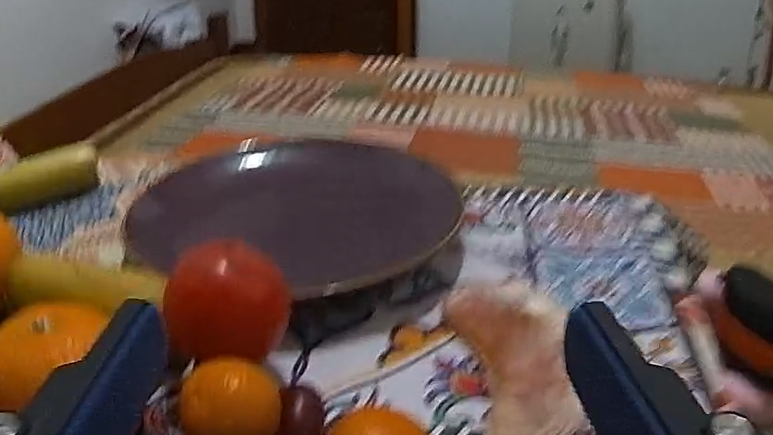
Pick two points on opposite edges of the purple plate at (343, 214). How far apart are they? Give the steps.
Physical size: about 19.0 cm
Opposite edges: (126, 238), (462, 203)
Size in pixels = sqrt((462 - 126)^2 + (238 - 203)^2) = 338 px
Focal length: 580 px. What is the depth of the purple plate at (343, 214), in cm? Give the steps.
Distance = focal length * physical size / size in pixels = 580 * 19.0 / 338 = 32.6 cm
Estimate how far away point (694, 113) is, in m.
1.074
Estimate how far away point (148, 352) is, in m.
0.100
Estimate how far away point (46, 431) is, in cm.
6.7
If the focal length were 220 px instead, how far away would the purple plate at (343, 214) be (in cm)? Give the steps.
Distance = focal length * physical size / size in pixels = 220 * 19.0 / 338 = 12.4 cm
